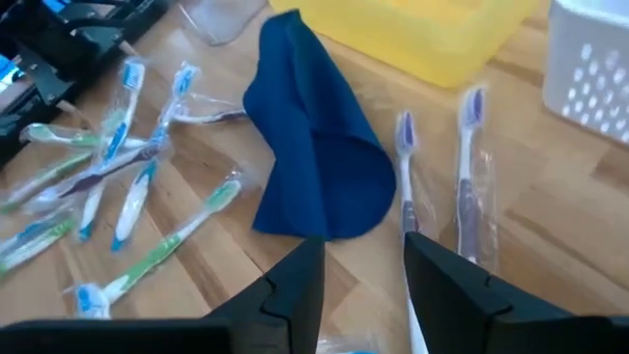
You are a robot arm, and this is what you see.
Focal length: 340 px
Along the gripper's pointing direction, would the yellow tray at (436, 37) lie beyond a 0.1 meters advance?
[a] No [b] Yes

b

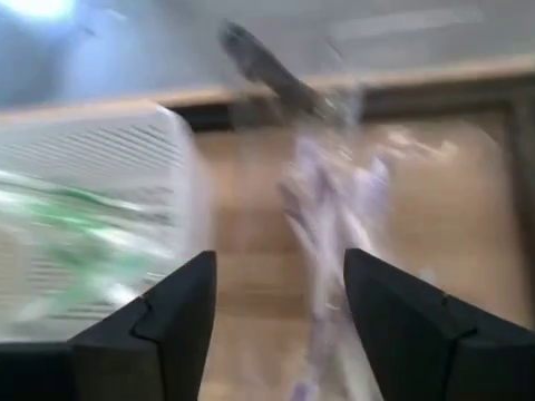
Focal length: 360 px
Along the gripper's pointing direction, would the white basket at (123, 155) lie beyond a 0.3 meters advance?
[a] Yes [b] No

b

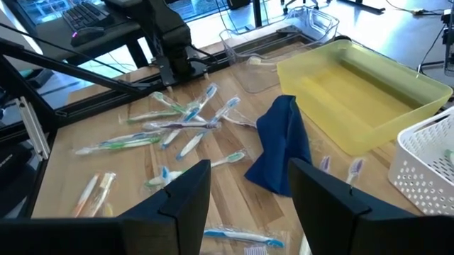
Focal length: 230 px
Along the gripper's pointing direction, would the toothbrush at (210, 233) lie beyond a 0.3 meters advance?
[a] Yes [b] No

b

